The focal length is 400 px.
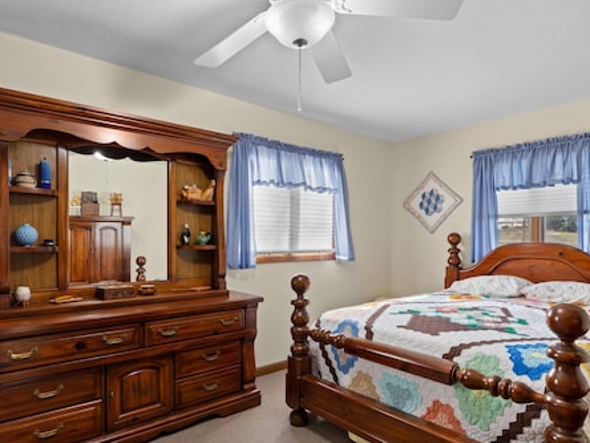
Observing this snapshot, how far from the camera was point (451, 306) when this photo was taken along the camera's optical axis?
116 inches

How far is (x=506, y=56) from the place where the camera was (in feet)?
9.33

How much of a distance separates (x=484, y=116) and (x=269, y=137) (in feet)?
7.06

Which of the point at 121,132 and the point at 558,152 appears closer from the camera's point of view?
the point at 121,132

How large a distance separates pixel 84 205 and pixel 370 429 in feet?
7.49

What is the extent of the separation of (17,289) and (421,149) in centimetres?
423

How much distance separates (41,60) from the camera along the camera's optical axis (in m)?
2.63

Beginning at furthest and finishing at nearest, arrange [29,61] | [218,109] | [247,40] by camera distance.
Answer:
[218,109]
[29,61]
[247,40]

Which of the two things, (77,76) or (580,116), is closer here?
(77,76)

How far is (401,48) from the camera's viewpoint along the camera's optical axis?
272cm

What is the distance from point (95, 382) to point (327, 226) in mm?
2790

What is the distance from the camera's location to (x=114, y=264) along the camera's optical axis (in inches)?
109

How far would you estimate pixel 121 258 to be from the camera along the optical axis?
282 cm

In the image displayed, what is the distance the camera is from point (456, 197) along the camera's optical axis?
14.8 feet

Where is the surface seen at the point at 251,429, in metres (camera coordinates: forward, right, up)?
(2.65, -0.29, -1.41)

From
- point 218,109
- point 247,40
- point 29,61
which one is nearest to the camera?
point 247,40

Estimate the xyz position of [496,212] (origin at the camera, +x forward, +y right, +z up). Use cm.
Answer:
(416, 202, 8)

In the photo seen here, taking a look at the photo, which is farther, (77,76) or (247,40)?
(77,76)

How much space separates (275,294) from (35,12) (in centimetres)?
274

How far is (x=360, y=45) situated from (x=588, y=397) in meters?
2.24

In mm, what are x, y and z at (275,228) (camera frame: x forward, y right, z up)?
(3952, -194, -71)

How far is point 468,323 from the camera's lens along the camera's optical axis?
2.39 metres

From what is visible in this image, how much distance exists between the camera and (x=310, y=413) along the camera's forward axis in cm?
278
